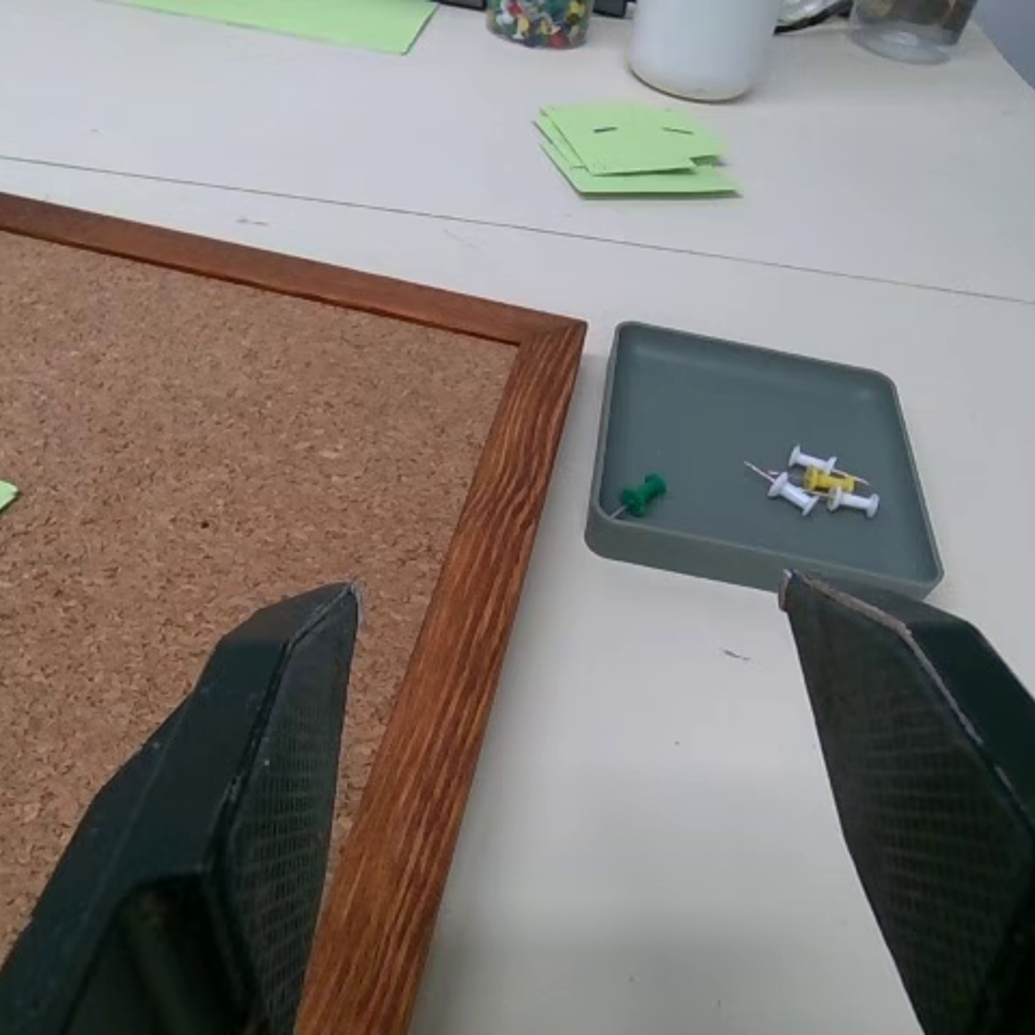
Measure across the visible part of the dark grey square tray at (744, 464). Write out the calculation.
Actual size ~ 9.4 cm
Edge pixels: (597, 435), (922, 500)
Size in the image = sqrt((922 - 597)**2 + (500 - 435)**2) = 331 px
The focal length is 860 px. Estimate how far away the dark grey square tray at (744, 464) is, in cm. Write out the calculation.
Depth = focal length * actual size / size in the image = 860 * 9.4 / 331 = 24.4 cm
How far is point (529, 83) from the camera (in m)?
0.442
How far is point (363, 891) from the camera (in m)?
0.141
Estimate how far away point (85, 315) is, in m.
0.240
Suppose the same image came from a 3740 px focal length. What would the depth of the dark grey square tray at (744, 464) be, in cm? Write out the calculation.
Depth = focal length * actual size / size in the image = 3740 * 9.4 / 331 = 106.2 cm
